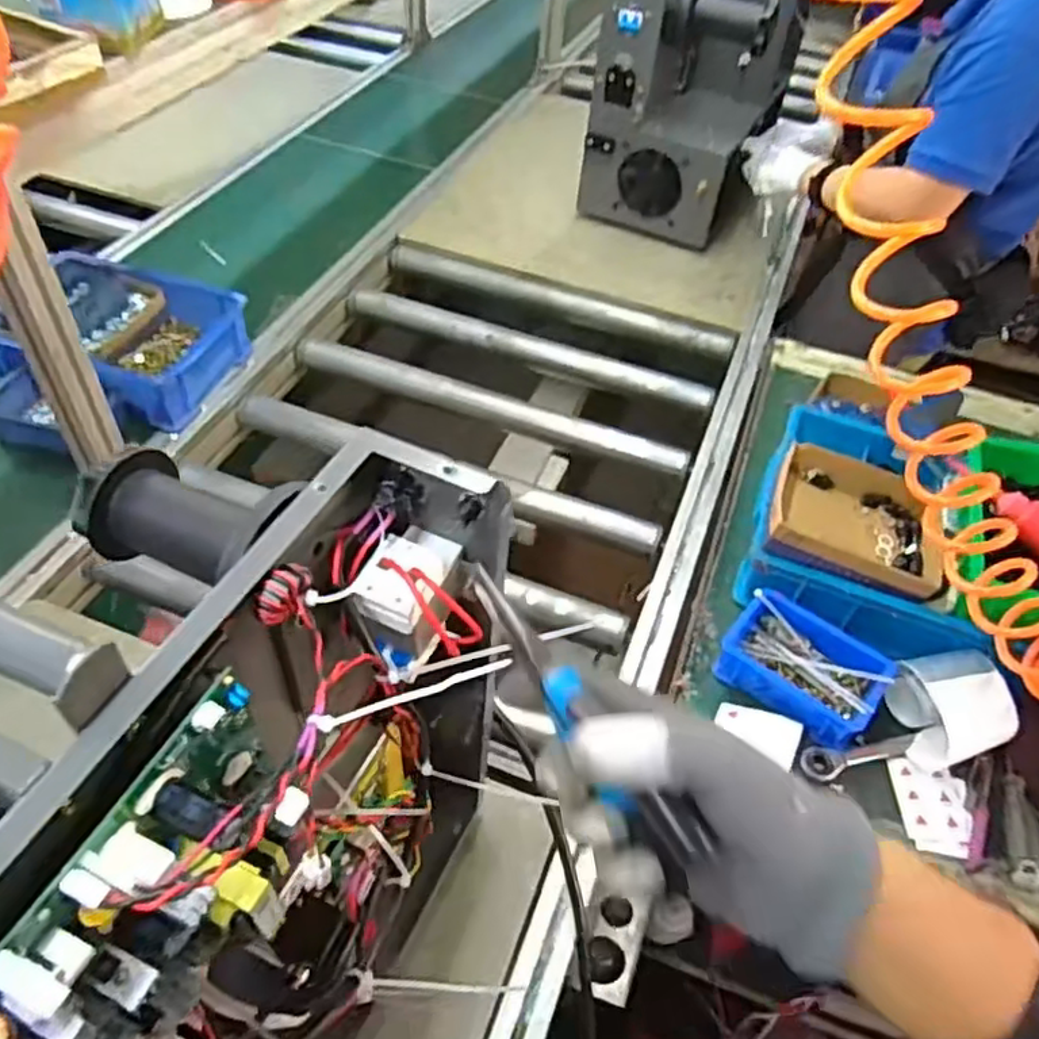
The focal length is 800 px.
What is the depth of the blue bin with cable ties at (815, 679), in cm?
80.4
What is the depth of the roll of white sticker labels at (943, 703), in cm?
77.2
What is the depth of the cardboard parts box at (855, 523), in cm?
84.3
